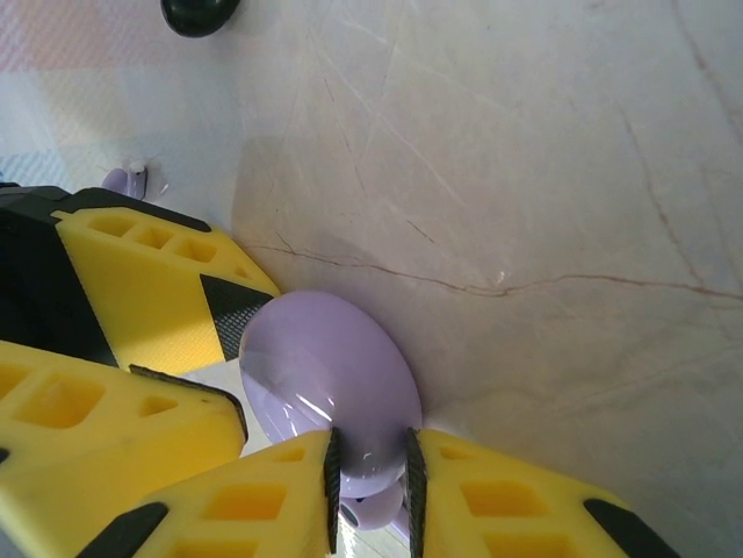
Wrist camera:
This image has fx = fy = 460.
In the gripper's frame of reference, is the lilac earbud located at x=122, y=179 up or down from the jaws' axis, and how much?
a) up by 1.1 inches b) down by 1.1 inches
a) up by 1.1 inches
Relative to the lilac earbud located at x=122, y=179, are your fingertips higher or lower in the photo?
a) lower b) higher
a) lower
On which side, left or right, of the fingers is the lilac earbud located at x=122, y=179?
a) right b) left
b) left
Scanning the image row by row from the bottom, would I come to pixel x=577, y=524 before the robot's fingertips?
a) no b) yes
b) yes
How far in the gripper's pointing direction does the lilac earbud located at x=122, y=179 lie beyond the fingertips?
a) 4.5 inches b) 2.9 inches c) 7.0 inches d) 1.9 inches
a) 4.5 inches
